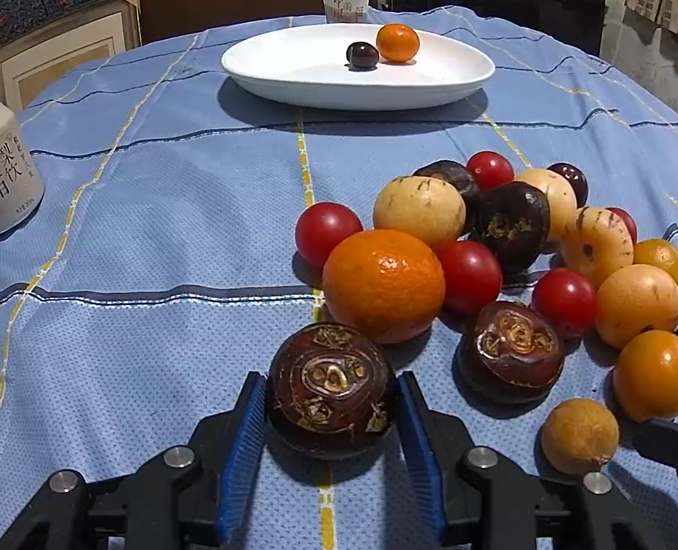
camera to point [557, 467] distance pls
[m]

That's 0.105 metres.

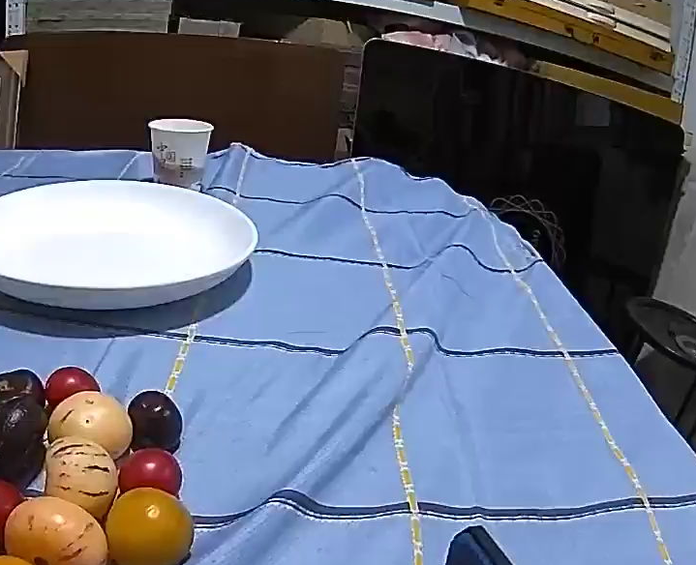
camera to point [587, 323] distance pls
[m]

That's 0.517 metres.

